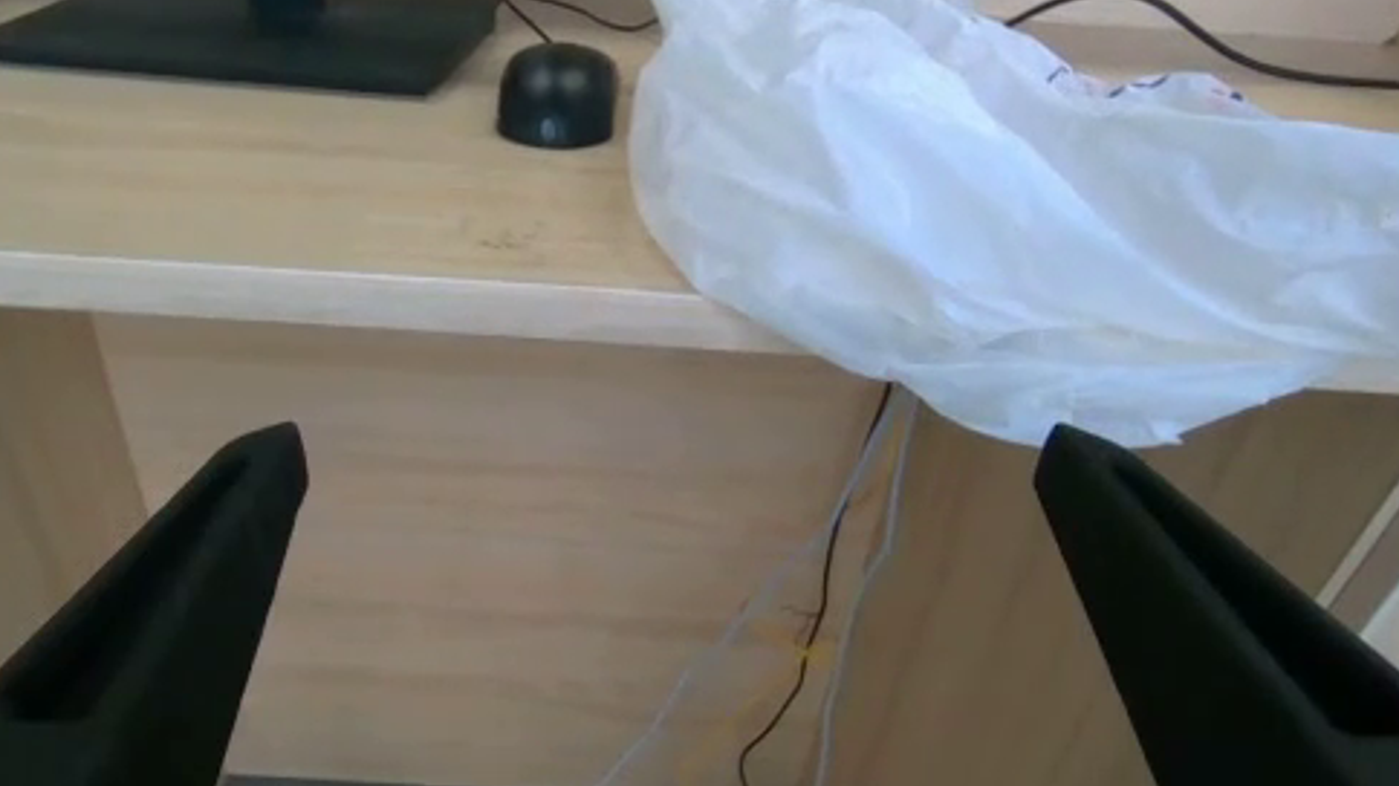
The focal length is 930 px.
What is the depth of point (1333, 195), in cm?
19.4
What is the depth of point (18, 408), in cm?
73.2
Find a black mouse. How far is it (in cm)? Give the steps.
Location: (562, 91)
Opposite edges: (502, 91), (615, 100)
Span in pixels = √((615 - 502)² + (100 - 91)²) = 113 px
Actual span ≈ 4.9 cm
Depth = focal length × actual span / span in pixels = 930 × 4.9 / 113 = 40.3 cm
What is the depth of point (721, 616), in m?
0.973
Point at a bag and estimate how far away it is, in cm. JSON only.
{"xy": [1044, 215], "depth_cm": 22.4}
